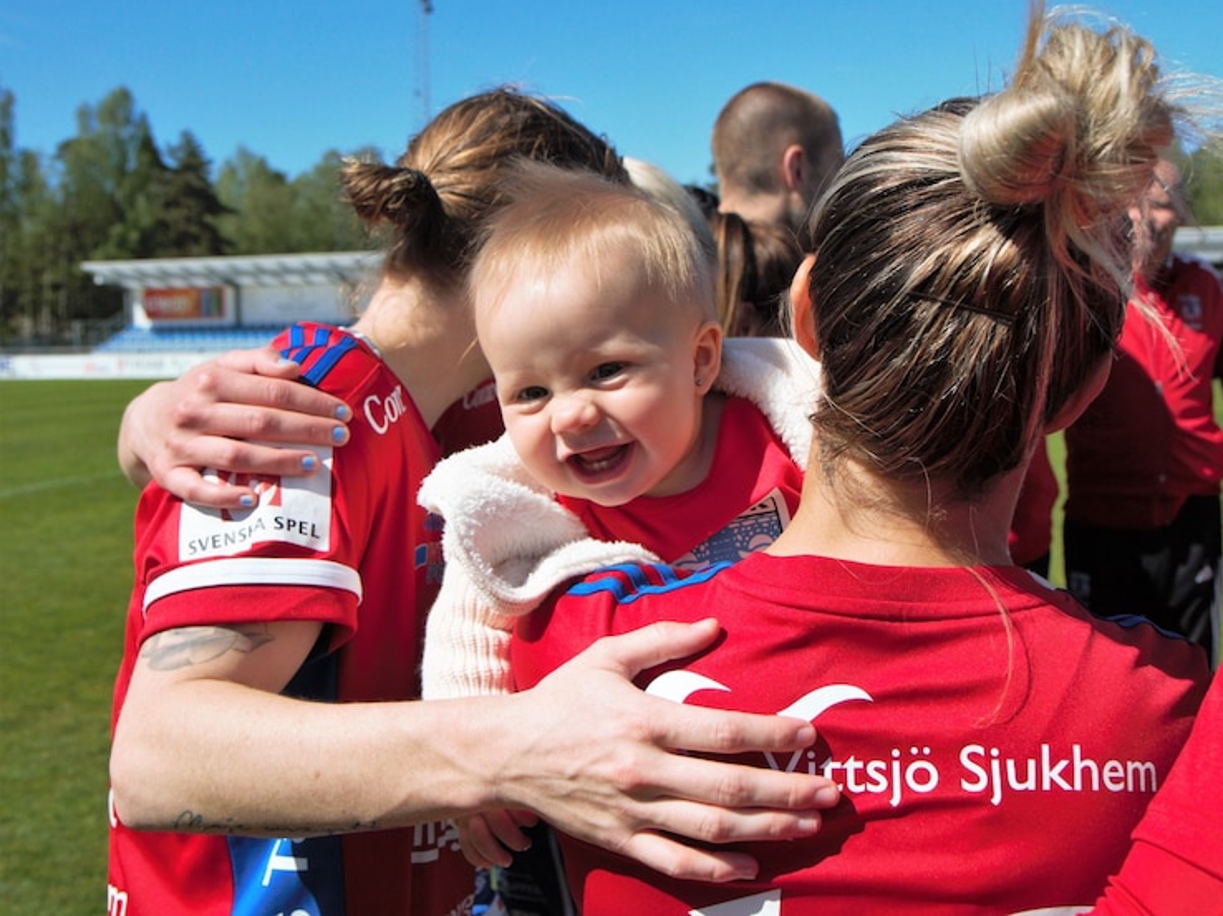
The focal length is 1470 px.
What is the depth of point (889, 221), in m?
0.898
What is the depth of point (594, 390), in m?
1.193
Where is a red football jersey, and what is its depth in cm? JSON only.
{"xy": [1155, 408], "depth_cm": 264.8}
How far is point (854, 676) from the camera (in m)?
0.883
